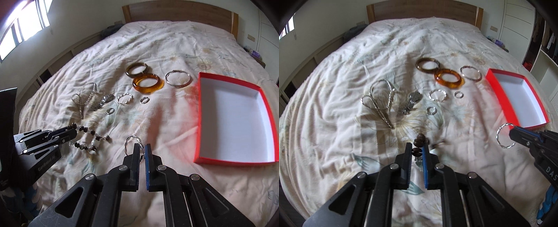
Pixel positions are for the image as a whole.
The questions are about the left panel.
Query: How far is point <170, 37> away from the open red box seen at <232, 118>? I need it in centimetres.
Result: I get 64.1 centimetres.
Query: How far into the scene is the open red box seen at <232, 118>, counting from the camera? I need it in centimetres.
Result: It's 17.4 centimetres away.
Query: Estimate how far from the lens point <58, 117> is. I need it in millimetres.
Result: About 236 millimetres from the camera.
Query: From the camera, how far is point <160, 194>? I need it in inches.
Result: Roughly 5.3 inches from the viewpoint.
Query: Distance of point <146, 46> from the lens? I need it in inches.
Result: Maybe 16.0 inches.
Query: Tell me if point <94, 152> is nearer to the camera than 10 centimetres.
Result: no
